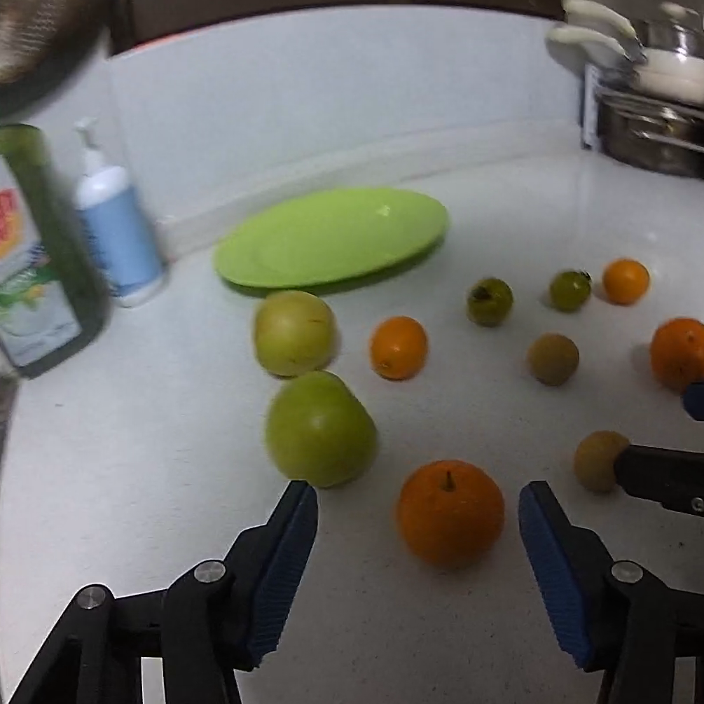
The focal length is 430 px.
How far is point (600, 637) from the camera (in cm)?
6.1
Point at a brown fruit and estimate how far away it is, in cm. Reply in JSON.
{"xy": [599, 459], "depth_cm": 16.6}
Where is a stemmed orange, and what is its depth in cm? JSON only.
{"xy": [451, 511], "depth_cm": 14.1}
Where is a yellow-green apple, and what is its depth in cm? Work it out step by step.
Pixel: (293, 331)
Edges: (253, 339), (337, 327)
Apparent span = √((337 − 253)² + (339 − 327)²) = 85 px
Physical span ≈ 4.8 cm
Distance from the camera = focal length × physical span / apparent span = 430 × 4.8 / 85 = 24.3 cm
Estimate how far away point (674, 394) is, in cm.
21.6
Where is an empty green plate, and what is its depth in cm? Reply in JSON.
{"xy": [332, 237], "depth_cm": 39.2}
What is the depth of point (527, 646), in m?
0.131
